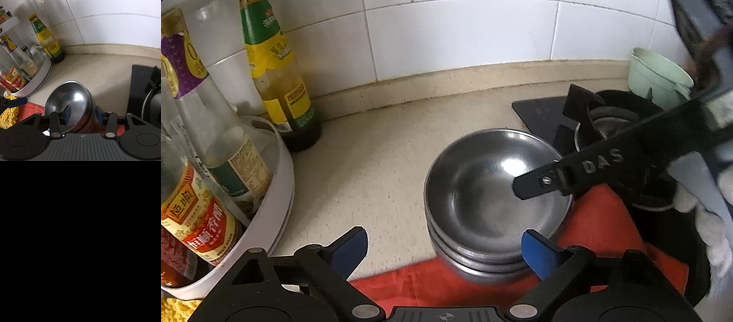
What distance separates the yellow shaggy microfibre cloth at (8, 114) from pixel (146, 109)?
[1] 447 centimeters
[2] 223 centimeters
[3] 55 centimeters
[4] 111 centimeters
3
does pixel (114, 62) sit further than 20 centimeters away from the lens
[1] No
[2] Yes
2
Determine the distance from pixel (119, 110) to pixel (114, 62).
[1] 18 centimeters
[2] 10 centimeters
[3] 6 centimeters
1
